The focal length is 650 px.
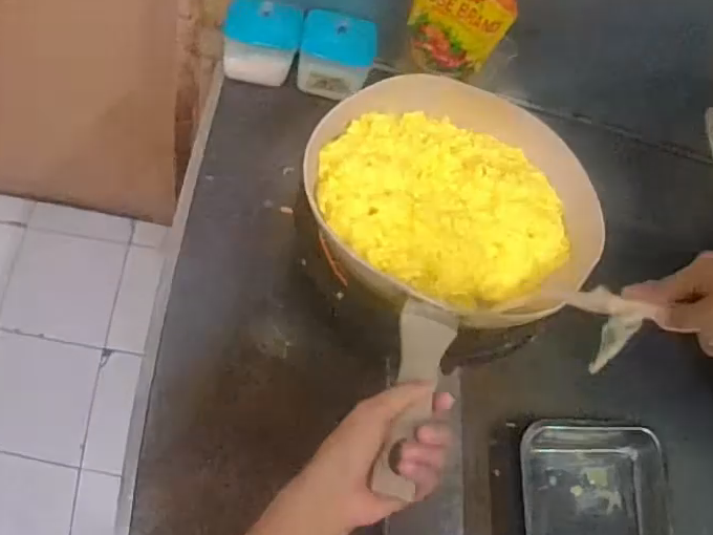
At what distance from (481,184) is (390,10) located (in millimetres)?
364

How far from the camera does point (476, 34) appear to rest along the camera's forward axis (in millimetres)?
823

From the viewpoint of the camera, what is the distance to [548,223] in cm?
67.8

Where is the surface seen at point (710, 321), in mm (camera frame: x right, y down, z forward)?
(235, 36, 381)

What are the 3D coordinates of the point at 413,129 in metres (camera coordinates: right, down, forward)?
(0.063, -0.152, 0.696)

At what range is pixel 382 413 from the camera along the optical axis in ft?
1.437

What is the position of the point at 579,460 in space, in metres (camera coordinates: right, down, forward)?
(0.278, 0.241, 0.744)

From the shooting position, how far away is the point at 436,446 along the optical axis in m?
0.439

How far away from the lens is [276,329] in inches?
28.80

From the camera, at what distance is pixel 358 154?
0.641 meters

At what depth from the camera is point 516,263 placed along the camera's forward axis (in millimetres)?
657

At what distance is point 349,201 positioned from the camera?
613mm

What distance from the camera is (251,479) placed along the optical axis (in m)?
0.640
